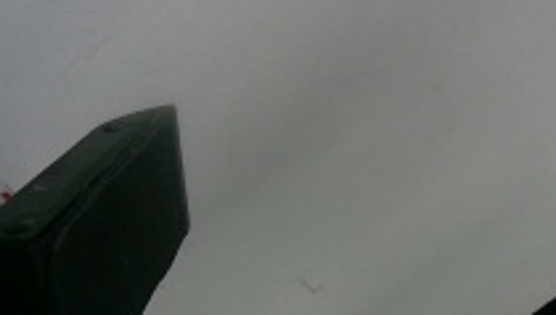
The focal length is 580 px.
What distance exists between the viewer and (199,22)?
18.2 centimetres

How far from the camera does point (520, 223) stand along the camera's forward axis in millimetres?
194

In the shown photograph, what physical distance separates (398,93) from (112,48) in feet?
0.300

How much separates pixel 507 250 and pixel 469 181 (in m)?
0.030

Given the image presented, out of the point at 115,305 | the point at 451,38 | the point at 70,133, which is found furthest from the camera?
the point at 70,133

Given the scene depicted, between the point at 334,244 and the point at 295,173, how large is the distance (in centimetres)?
2.9

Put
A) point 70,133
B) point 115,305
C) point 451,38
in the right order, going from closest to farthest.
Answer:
point 115,305 < point 451,38 < point 70,133

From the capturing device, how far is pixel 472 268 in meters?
0.201

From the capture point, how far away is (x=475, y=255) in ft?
0.654

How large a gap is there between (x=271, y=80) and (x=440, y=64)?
0.180 ft

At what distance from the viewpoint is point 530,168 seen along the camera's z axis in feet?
0.615

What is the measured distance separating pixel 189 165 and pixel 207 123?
16 mm

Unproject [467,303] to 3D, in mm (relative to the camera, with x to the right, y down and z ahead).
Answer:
(68, 53, 205)

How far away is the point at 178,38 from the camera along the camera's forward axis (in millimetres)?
184

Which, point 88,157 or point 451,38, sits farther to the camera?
point 451,38

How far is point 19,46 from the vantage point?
0.189m

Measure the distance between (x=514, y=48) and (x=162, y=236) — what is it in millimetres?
132

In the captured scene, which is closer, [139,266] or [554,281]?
[139,266]

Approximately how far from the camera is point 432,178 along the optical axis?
7.54 inches

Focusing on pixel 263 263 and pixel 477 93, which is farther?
pixel 263 263

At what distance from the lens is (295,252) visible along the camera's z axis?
20.4 centimetres

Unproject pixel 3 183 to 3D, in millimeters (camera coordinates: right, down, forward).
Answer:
(-88, 8, 204)

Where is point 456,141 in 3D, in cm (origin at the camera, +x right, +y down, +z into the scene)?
(6.0, -0.5, 18.7)
